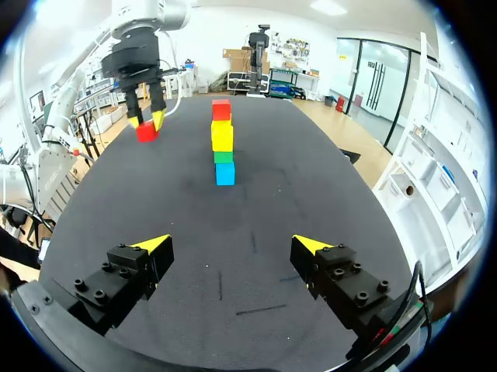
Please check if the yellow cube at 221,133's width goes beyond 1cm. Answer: Yes.
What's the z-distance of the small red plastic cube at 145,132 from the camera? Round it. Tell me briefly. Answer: Estimated at 24cm.
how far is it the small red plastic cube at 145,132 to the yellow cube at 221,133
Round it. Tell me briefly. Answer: 14cm
